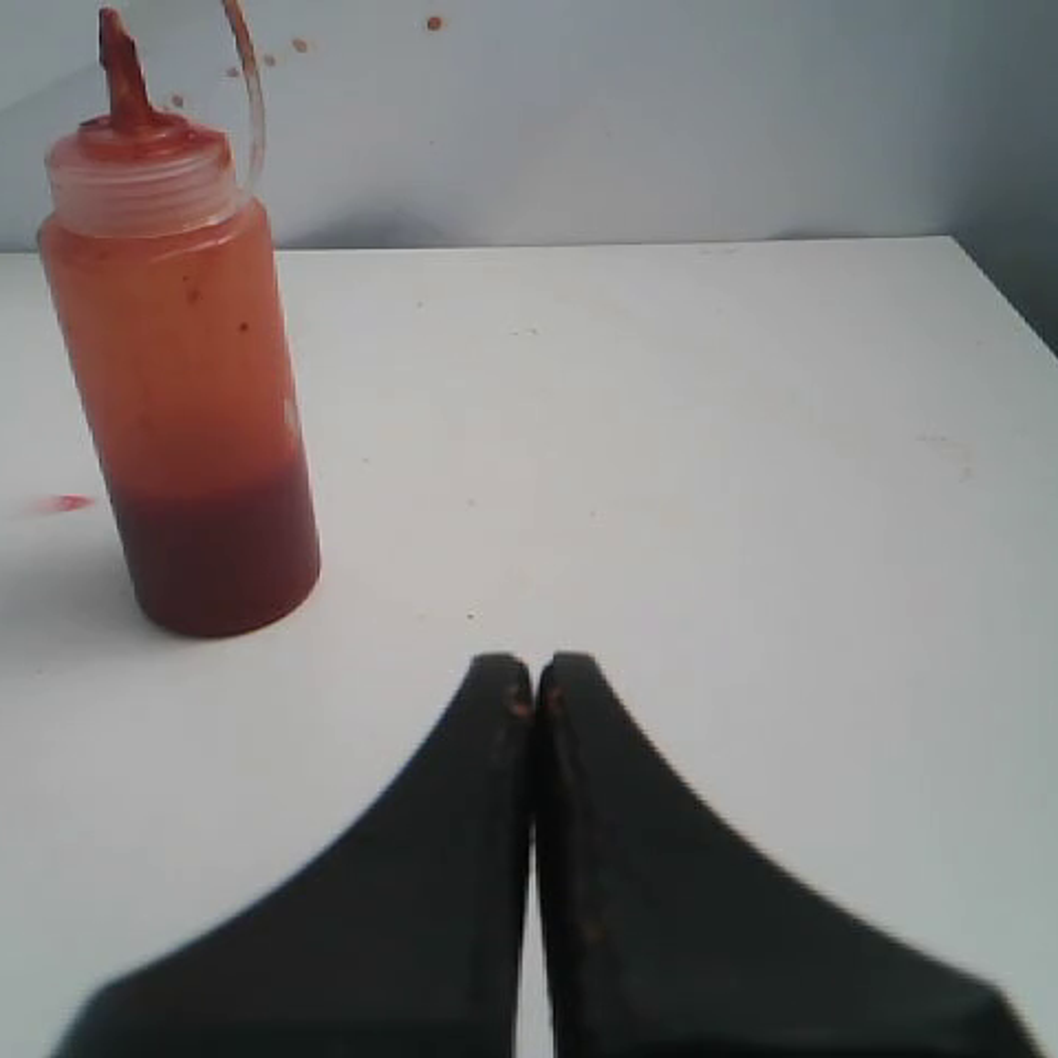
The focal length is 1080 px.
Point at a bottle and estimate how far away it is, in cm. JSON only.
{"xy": [190, 355], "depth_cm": 33.7}
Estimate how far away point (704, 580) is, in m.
0.422
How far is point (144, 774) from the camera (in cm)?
34.5
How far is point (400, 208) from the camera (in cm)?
70.9
